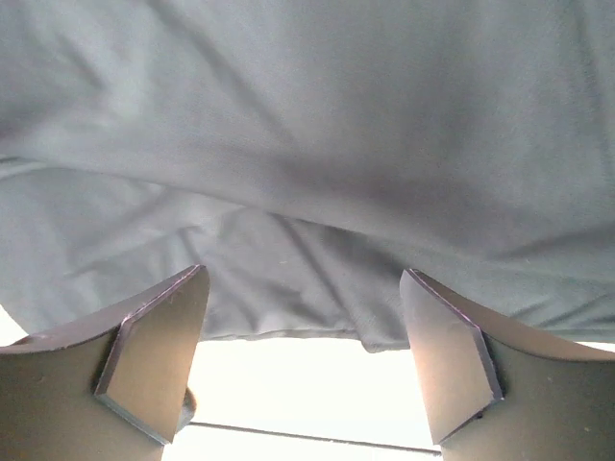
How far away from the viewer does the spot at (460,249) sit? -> The depth is 18.5 centimeters.
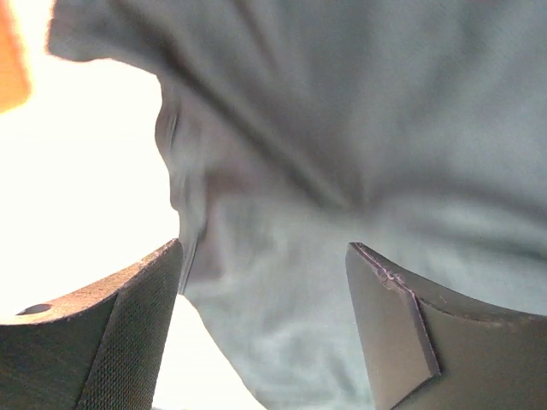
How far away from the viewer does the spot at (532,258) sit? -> The depth is 16.7 centimeters.
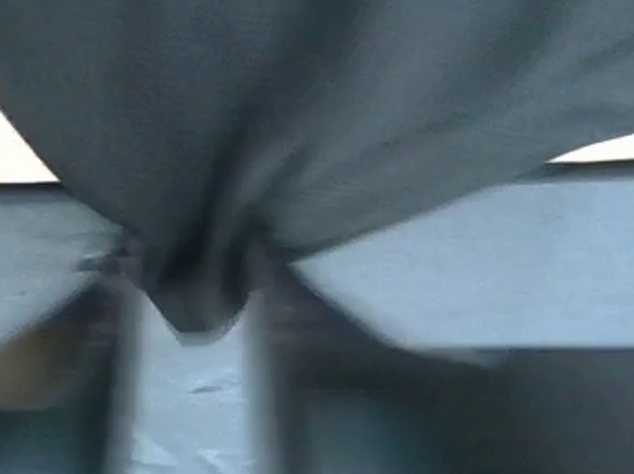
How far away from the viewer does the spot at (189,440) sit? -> The depth is 18.5 centimeters.
